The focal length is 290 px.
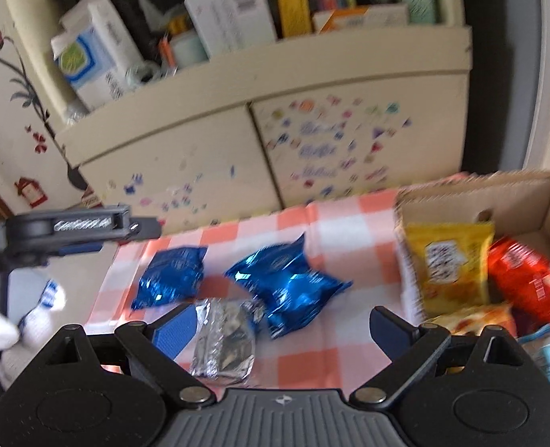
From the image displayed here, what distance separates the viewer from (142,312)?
32.5 centimetres

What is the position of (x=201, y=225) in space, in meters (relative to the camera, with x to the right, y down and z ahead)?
(-0.109, 0.002, 0.435)

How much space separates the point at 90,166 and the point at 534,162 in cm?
60.3

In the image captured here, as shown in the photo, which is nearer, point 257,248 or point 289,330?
point 289,330

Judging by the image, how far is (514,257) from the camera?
0.599ft

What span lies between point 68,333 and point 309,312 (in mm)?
207

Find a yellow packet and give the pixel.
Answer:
(448,262)

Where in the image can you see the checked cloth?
(344, 222)

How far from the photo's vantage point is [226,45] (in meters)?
0.273

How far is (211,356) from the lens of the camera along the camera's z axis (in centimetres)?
23.1

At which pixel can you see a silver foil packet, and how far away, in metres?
(224, 346), 0.236 metres

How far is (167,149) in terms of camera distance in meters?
0.347

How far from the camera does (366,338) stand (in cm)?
23.6

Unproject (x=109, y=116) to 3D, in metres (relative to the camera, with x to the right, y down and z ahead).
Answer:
(-0.204, -0.135, 0.311)

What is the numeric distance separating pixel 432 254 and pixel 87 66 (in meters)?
0.427

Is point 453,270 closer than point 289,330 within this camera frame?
Yes

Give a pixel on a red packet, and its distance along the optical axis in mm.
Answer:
(532,282), 163 mm

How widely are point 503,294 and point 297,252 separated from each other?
187 millimetres

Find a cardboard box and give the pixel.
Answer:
[548, 202]

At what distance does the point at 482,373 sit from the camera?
0.053 metres

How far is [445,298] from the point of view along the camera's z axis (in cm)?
20.3

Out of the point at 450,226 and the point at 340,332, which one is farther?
the point at 340,332
